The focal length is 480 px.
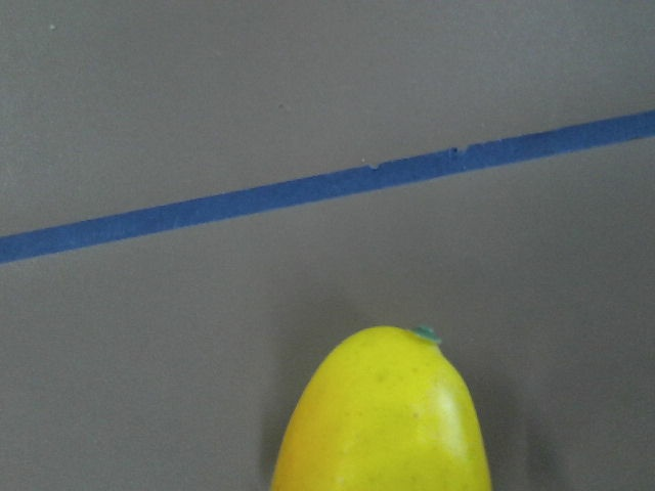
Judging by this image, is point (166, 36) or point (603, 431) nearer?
point (603, 431)

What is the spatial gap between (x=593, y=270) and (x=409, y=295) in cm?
6.5

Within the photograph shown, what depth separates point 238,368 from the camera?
16.7cm

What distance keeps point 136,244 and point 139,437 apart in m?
0.068

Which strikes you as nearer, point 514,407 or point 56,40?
point 514,407

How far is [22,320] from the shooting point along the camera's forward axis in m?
0.171

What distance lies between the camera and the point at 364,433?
0.395 feet

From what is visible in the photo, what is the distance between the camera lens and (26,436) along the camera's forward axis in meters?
0.166

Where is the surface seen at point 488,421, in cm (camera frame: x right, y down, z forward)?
(5.5, 6.0, 16.3)

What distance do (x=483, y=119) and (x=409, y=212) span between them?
45 millimetres

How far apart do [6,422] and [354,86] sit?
0.573 ft

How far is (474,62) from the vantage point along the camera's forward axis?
0.179m

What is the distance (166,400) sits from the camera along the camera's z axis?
0.547 feet

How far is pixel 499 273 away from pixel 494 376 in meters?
0.036

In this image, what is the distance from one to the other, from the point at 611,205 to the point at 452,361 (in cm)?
8.1

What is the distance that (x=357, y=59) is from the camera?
0.591 feet

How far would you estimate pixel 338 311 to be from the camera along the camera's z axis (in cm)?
16.9

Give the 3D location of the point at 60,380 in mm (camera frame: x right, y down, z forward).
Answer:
(-95, 47, 168)

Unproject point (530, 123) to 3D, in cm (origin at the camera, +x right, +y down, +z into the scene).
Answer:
(7.5, -4.6, 17.6)

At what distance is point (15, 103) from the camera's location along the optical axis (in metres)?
0.181
